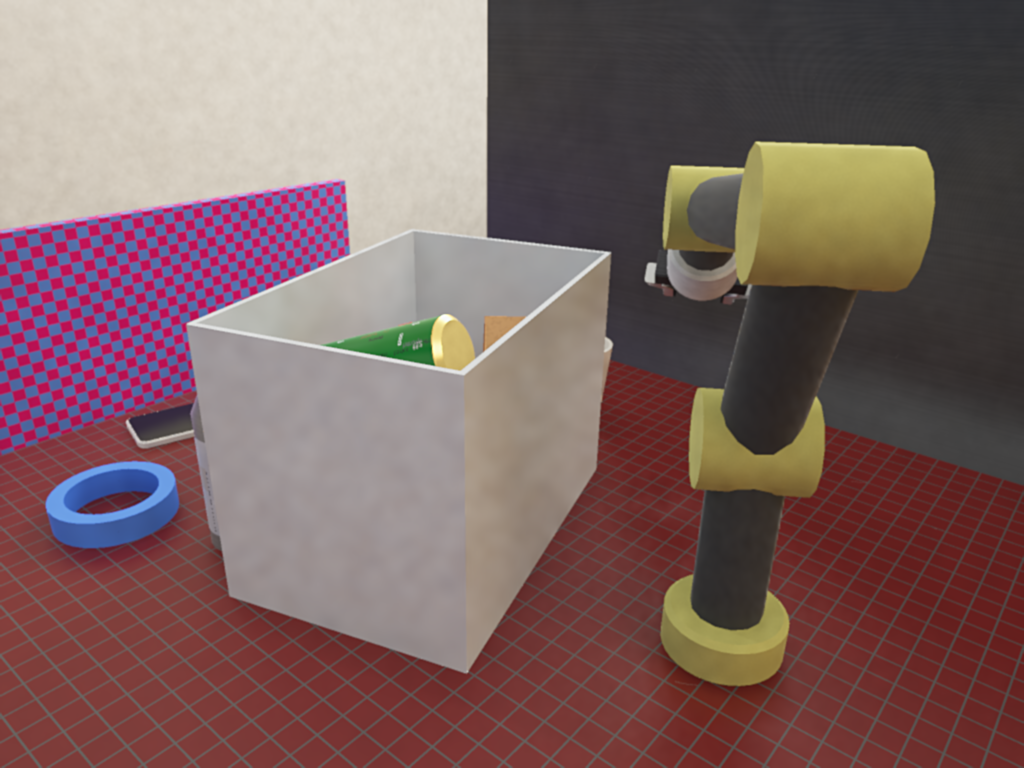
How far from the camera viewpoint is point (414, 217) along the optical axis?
173.11 inches

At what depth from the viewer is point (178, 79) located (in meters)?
3.365

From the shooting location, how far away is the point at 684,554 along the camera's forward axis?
2.178ft

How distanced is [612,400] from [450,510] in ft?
1.576

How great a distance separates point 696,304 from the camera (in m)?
1.082

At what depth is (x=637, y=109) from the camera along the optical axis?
3.447 feet

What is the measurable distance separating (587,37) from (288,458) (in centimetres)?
78.7

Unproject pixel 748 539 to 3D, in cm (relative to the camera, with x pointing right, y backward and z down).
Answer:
(14.9, -49.9, 9.8)

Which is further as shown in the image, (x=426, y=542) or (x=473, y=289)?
(x=473, y=289)

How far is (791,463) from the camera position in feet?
1.533

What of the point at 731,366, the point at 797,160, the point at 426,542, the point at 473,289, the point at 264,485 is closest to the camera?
the point at 797,160

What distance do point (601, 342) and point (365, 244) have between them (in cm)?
368.9

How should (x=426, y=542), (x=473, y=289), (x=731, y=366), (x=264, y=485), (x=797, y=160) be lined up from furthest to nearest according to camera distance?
(x=473, y=289), (x=264, y=485), (x=426, y=542), (x=731, y=366), (x=797, y=160)

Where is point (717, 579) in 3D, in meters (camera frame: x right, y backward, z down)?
(0.134, -0.519, 0.128)

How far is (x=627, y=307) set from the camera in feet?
3.795

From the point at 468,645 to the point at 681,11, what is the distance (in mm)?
807

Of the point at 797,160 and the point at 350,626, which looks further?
the point at 350,626

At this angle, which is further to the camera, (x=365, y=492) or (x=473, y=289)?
(x=473, y=289)

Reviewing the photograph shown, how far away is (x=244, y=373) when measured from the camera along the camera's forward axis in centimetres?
51.2

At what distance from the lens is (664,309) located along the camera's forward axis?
44.00 inches

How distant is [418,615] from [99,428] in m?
0.508

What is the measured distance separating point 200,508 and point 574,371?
35.9 centimetres

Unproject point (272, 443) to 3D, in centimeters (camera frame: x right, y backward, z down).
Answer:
(-15.9, -52.6, 3.9)
